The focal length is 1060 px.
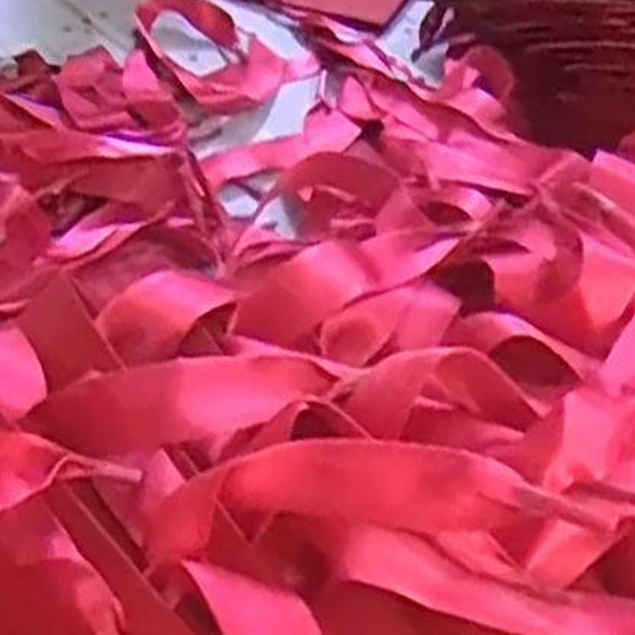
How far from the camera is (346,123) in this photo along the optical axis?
548mm

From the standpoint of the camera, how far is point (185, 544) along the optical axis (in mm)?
242

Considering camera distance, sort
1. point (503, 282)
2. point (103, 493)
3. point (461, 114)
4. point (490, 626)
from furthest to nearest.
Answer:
point (461, 114) → point (503, 282) → point (103, 493) → point (490, 626)

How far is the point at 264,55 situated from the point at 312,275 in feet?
1.056

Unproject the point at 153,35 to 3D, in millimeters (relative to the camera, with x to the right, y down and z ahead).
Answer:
(-97, -167, 612)

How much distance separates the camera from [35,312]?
31.2 cm

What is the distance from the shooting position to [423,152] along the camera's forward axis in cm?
48.3

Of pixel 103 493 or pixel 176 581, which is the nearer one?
pixel 176 581

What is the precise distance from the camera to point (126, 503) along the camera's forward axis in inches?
10.67

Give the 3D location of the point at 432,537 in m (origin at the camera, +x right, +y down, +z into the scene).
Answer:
(0.025, 0.048, 0.243)

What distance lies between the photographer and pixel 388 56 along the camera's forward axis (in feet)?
1.976

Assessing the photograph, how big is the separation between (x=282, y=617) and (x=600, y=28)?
0.369 metres

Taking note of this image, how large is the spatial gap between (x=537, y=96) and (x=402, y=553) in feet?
1.115

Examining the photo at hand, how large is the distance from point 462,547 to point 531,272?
92 millimetres

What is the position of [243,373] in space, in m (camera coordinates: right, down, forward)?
(-0.019, 0.014, 0.276)

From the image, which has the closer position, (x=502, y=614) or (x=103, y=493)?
(x=502, y=614)

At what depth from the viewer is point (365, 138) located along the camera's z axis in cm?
52.9

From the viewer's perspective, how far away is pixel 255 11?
64.6 centimetres

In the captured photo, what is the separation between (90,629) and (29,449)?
0.139 ft

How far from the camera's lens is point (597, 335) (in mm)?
295

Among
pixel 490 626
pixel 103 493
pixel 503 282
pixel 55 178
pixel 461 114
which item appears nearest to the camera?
pixel 490 626
